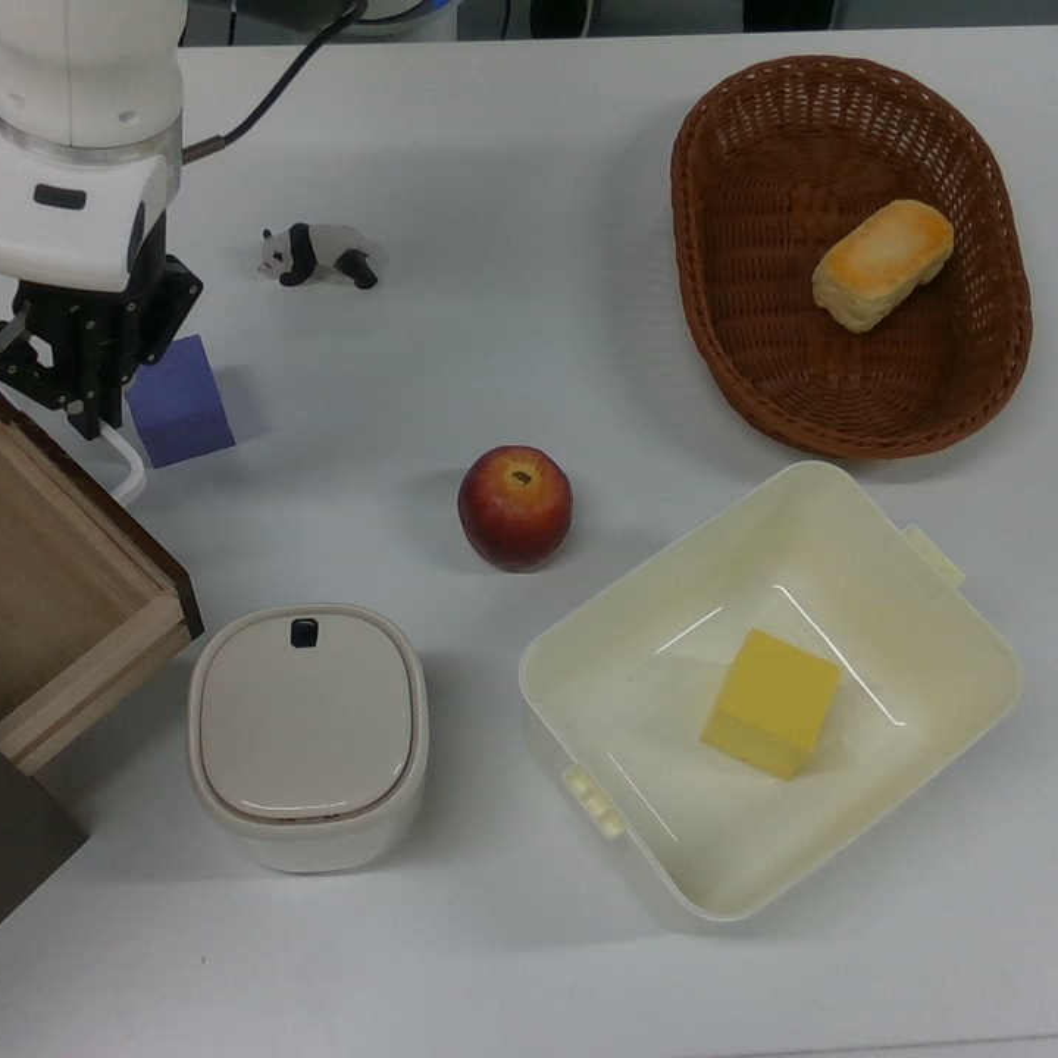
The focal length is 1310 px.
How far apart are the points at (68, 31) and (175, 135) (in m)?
0.08
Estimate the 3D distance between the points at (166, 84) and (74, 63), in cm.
4.9
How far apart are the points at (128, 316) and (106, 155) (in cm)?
13.4
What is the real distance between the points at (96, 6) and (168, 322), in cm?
23.8
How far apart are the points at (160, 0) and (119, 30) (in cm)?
2.1
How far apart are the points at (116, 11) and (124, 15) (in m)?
0.004
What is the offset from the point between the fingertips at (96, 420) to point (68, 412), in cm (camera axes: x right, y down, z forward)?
-0.9, -0.3, -2.5
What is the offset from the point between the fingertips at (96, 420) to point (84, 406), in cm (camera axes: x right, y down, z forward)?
0.2, -0.6, -3.0
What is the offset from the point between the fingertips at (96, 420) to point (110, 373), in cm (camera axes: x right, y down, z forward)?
1.7, -2.4, -3.2
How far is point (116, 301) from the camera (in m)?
0.65
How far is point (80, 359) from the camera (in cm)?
69.6
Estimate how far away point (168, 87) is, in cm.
57.5
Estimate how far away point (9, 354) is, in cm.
66.7
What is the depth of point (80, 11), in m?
0.51
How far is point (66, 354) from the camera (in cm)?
70.8
